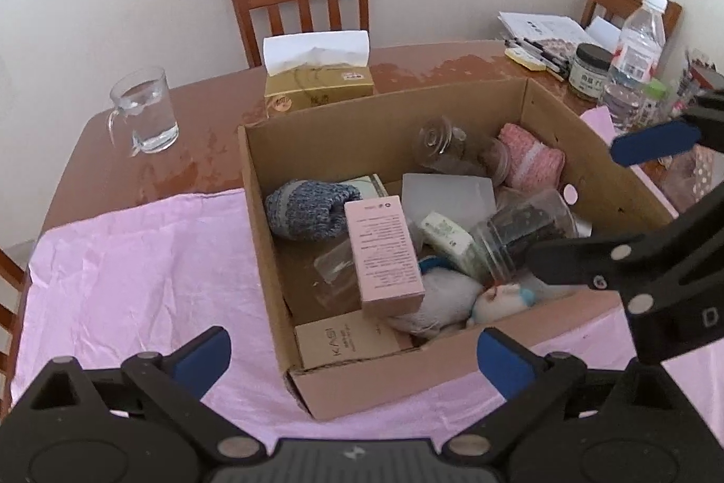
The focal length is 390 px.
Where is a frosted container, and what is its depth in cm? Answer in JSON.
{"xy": [449, 195], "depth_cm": 33.1}
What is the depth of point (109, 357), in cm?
28.1
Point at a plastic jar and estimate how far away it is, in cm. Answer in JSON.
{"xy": [528, 232], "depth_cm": 27.2}
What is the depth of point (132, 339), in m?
0.29
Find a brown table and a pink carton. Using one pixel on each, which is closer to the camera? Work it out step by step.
Brown table: pixel (211, 116), depth ≈ 51.1 cm
Pink carton: pixel (385, 253), depth ≈ 24.9 cm
Compare the depths: 24.9 < 51.1
Answer: pink carton
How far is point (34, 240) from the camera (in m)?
1.27
